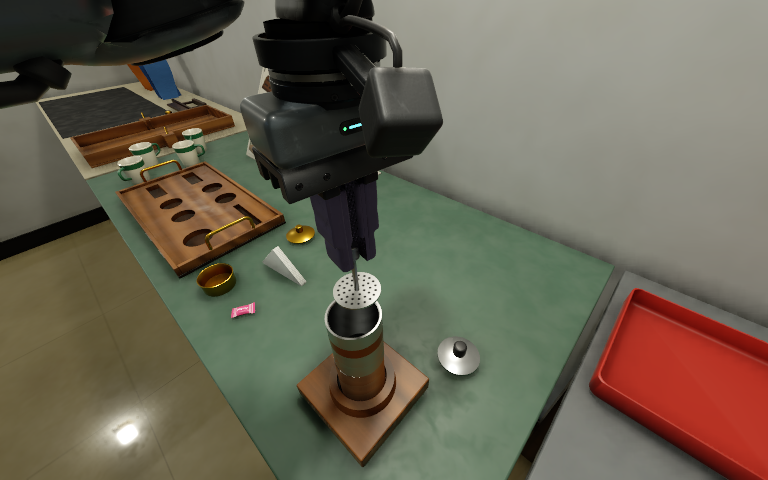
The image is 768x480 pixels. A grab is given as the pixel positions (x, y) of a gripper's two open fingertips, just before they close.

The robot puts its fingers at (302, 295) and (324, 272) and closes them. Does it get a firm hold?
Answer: No

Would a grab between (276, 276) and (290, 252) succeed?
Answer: Yes

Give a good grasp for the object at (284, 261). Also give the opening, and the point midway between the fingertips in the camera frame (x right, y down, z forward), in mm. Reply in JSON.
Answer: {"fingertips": [[269, 273], [292, 252]], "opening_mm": 61, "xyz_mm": [-185, 41, 552]}

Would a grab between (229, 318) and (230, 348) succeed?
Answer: No

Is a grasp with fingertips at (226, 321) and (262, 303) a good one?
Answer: Yes

